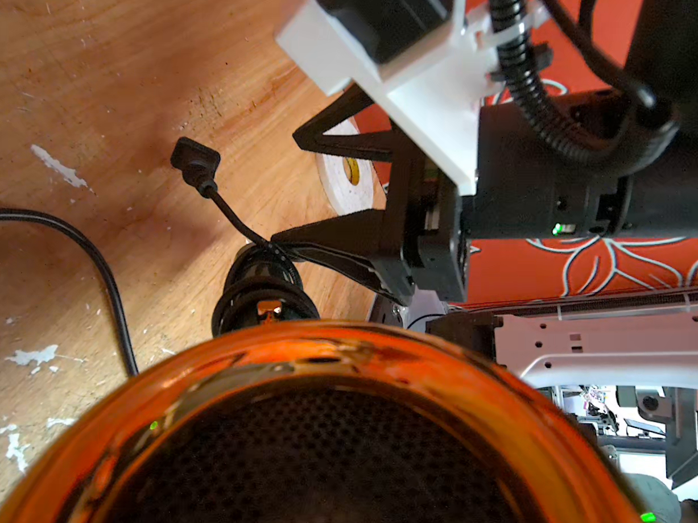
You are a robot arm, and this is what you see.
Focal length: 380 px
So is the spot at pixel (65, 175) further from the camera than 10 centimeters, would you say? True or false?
true
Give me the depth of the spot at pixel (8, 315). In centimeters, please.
16.2 centimeters from the camera.
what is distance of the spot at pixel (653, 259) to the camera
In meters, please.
It's about 0.613 meters away.
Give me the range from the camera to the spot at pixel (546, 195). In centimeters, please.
I'd say 17.5 centimeters.
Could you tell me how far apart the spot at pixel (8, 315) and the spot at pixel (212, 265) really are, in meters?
Close to 0.124 meters.
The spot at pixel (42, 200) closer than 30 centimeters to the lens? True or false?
true
